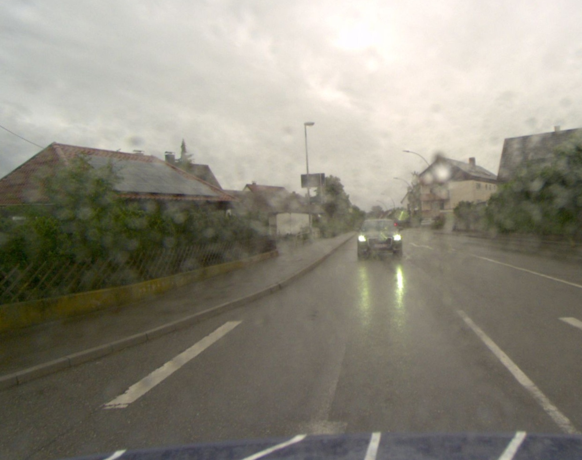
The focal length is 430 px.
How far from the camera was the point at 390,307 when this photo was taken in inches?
302

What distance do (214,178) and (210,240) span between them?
45.7 m

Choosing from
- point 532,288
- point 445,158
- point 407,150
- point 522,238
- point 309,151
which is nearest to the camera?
point 532,288

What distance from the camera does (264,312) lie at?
8.25 m

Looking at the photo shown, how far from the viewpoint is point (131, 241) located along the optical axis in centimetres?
927

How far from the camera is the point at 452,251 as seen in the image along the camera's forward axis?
18.3 m

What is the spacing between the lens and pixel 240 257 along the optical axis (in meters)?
13.6

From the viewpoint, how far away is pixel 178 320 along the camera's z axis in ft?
25.3

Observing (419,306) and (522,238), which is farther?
(522,238)

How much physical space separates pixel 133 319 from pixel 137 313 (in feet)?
1.93

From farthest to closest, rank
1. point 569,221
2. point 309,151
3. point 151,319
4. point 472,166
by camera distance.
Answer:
point 472,166 → point 309,151 → point 569,221 → point 151,319

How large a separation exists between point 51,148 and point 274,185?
60.3 metres

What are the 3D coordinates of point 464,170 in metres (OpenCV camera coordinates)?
(27.71, -9.39, 63.48)

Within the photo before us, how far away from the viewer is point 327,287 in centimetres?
1064

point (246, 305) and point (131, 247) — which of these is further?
point (131, 247)

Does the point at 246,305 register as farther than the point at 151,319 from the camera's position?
Yes

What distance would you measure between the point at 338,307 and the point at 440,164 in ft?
211

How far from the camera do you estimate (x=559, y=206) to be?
20331mm

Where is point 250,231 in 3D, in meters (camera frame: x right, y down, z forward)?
(-1.19, 0.04, 15.22)

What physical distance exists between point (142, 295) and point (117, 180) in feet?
17.1

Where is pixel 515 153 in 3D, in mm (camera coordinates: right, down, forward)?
(21293, -7215, 36891)

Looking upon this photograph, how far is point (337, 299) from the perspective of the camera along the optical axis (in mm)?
8879

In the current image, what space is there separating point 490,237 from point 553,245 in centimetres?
723
